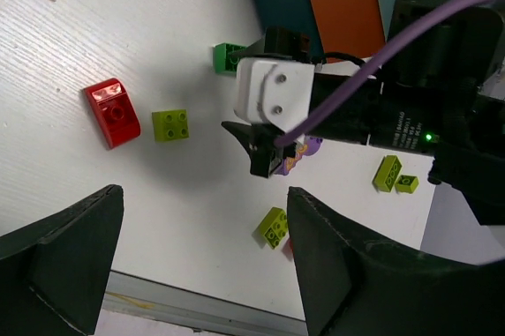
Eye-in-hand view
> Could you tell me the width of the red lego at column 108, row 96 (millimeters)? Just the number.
36
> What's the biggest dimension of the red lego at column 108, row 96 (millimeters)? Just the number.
60
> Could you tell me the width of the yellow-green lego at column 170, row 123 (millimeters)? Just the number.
36
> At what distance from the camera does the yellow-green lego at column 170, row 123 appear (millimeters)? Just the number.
360
